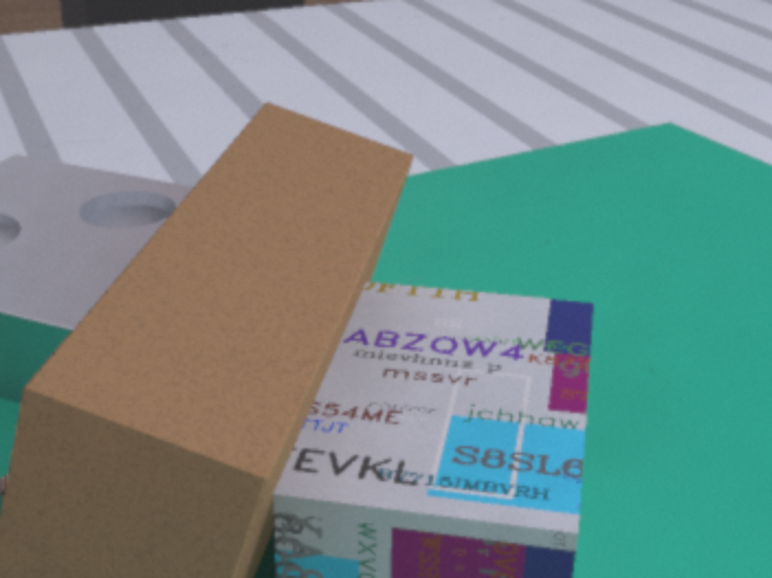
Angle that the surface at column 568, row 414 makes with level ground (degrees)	0
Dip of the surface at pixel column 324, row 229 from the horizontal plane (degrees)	17
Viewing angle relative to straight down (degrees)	63
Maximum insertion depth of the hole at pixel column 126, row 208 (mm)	5
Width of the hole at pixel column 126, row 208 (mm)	30
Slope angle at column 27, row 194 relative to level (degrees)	0
